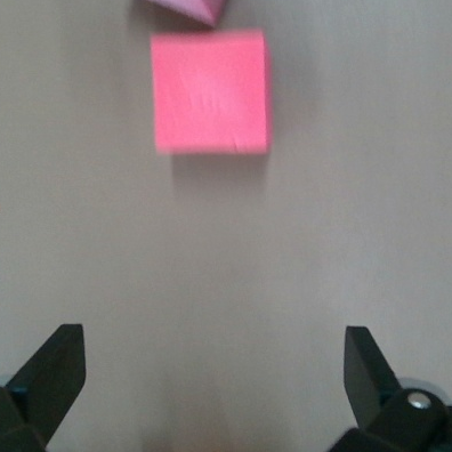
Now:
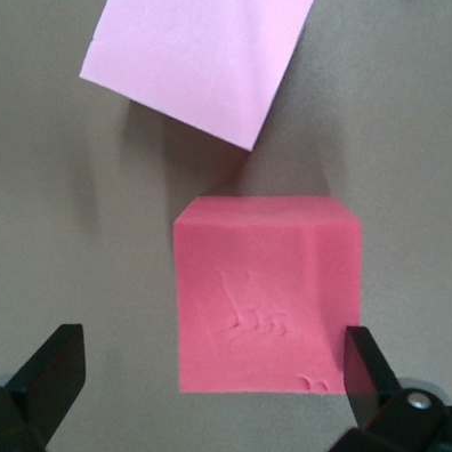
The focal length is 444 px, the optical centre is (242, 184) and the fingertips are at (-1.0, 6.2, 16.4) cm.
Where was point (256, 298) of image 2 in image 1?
[202, 89]
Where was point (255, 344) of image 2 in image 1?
[201, 116]
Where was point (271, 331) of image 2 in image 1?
[211, 110]
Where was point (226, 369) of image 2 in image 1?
[184, 135]
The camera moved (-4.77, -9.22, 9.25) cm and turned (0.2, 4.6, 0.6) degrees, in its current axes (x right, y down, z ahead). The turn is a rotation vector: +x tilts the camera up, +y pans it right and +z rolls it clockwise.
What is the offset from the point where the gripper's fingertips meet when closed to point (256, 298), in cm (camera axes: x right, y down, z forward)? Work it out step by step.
Same point in image 1: (202, 89)
Lens distortion: small
With the camera's turn undone = (202, 89) rotated by (-0.2, -4.6, -0.6) degrees = (165, 90)
Parallax in y = 90 - 298 = -208 px
Pixels from centre = 90 - 184 = -94 px
Depth = (focal length × move down - pixels from centre × move ahead) / parallax = (444 × (-9.22) - (-94) × 9.25) / (-208) = (-4093.68 - (-869.5)) / (-208) = -3224.18 / (-208) = 15.5 cm
Right of the camera = (x - centre x) × depth / focal length = (256 - 242) × 15.5 / 444 = 0.5 cm
Down from the camera = (y - centre y) × depth / focal length = (298 - 184) × 15.5 / 444 = 4.0 cm
From the fingertips = (right, down, depth) - fingertips = (0.5, 4.0, 15.5) - (-1.0, 6.2, 16.4) = (1.5, -2.2, -0.9) cm
Between the fingers? no
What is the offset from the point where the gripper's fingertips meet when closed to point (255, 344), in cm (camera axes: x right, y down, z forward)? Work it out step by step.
Same point in image 1: (201, 116)
Lens distortion: small
With the camera's turn undone = (201, 116) rotated by (-0.2, -4.6, -0.6) degrees = (164, 117)
Parallax in y = 117 - 344 = -227 px
Pixels from centre = 117 - 184 = -67 px
Depth = (focal length × move down - pixels from centre × move ahead) / parallax = (444 × (-9.22) - (-67) × 9.25) / (-227) = (-4093.68 - (-619.75)) / (-227) = -3473.93 / (-227) = 15.3 cm
Right of the camera = (x - centre x) × depth / focal length = (255 - 242) × 15.3 / 444 = 0.4 cm
Down from the camera = (y - centre y) × depth / focal length = (344 - 184) × 15.3 / 444 = 5.5 cm
From the fingertips = (right, down, depth) - fingertips = (0.4, 5.5, 15.3) - (-1.0, 6.2, 16.4) = (1.4, -0.7, -1.1) cm
Between the fingers? yes
